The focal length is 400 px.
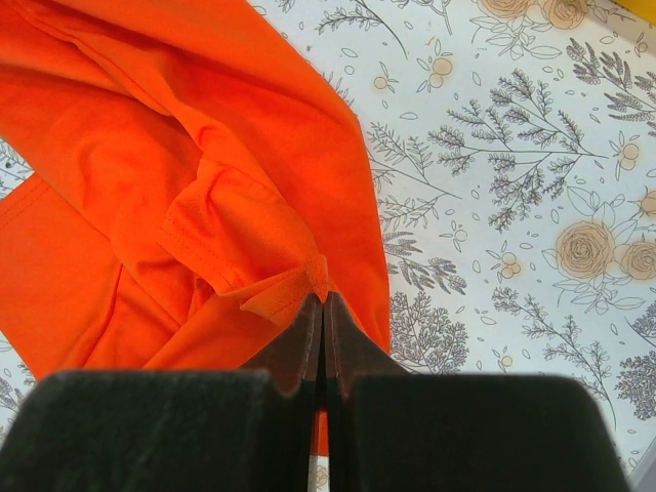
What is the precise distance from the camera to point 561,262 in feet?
0.900

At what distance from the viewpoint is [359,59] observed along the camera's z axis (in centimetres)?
26.8

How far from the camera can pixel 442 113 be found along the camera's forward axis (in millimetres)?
269

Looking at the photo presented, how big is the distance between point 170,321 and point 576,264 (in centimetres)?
27.9

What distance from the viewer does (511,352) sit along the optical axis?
280mm

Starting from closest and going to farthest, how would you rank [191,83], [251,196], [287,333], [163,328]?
[287,333] → [251,196] → [191,83] → [163,328]

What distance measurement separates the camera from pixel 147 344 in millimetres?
276

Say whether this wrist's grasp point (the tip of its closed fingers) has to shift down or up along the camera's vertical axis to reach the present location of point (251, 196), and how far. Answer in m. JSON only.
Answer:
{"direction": "up", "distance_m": 0.050}

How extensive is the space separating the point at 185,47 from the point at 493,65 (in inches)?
7.77

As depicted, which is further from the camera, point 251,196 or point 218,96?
point 218,96

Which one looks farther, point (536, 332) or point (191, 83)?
point (536, 332)

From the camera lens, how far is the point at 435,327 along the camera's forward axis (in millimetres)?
280

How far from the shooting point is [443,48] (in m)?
0.266

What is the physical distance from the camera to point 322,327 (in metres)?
0.108

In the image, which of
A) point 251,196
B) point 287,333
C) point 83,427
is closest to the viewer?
point 83,427

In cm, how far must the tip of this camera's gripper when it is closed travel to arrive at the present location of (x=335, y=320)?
3.8

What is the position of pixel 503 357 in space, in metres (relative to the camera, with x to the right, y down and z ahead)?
(0.123, 0.075, 0.280)

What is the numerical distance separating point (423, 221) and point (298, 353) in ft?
0.669

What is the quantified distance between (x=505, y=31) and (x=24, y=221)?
1.155 feet

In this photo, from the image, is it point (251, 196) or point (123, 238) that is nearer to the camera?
point (251, 196)

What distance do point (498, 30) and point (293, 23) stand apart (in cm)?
13.6

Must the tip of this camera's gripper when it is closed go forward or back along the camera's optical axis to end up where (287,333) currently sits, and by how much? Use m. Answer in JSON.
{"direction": "back", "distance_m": 0.047}

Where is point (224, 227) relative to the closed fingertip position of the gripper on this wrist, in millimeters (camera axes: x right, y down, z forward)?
(-55, -32, 72)

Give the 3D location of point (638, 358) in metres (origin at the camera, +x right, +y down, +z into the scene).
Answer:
(0.216, 0.075, 0.278)

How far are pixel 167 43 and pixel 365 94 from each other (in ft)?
0.415

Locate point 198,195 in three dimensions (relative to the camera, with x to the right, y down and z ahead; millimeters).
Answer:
(-71, -30, 218)

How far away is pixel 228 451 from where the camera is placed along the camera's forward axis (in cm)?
3.0
